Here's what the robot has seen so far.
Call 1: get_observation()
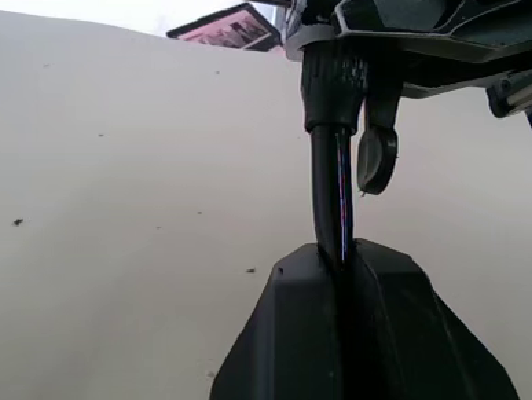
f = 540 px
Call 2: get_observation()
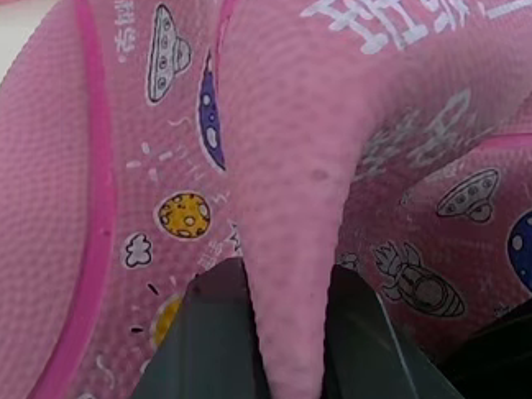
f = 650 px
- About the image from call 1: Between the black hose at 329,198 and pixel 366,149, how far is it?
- 1.6 centimeters.
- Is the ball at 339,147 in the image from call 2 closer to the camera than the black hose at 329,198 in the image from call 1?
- Yes.
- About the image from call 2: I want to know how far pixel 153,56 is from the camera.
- 12.2 centimeters.
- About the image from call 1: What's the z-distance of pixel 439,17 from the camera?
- 9.0 centimeters.
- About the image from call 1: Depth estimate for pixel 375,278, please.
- 7.7 centimeters.
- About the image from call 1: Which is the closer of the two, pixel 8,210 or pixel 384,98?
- Pixel 384,98.
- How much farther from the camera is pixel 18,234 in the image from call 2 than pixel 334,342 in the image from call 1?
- 5.4 centimeters.
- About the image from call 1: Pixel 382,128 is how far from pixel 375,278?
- 3.8 centimeters.
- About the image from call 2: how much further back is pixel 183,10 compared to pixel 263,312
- 5.1 centimeters.
